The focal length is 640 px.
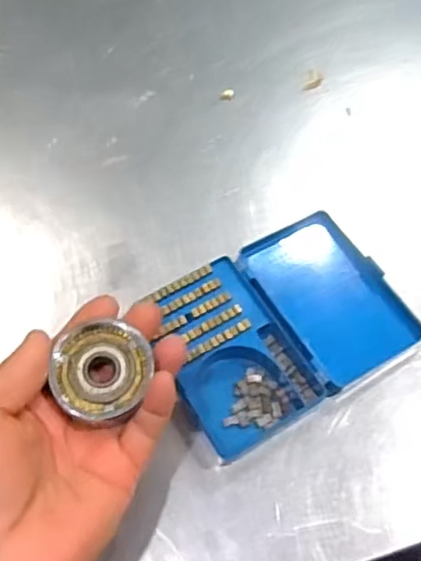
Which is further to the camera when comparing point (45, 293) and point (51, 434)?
point (45, 293)

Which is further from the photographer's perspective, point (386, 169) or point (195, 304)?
point (386, 169)

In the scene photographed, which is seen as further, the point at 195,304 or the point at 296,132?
the point at 296,132

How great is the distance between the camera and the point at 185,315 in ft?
1.197

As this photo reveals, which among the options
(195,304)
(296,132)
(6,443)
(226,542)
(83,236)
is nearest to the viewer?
(6,443)

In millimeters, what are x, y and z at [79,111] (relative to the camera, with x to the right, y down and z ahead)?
(-97, -125, 473)

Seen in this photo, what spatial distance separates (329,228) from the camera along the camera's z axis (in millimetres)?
419

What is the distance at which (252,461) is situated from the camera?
13.82 inches

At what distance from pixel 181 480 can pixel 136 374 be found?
0.080m

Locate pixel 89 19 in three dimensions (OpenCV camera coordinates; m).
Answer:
(-0.098, -0.210, 0.515)

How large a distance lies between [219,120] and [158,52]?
0.280 feet

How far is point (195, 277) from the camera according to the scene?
379 millimetres

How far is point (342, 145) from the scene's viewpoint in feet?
1.499

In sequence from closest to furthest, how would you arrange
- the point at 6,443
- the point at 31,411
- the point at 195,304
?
the point at 6,443
the point at 31,411
the point at 195,304

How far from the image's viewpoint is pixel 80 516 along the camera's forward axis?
266mm

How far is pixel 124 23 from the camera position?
0.514 meters

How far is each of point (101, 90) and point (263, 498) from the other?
313mm

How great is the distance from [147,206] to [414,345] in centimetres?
19.2

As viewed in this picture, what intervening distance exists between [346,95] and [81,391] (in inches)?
12.30

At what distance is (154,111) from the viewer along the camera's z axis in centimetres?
47.1

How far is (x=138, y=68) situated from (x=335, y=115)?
15.4 cm

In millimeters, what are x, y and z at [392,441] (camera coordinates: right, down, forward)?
(102, 90, 363)

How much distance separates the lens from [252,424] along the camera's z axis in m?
0.359
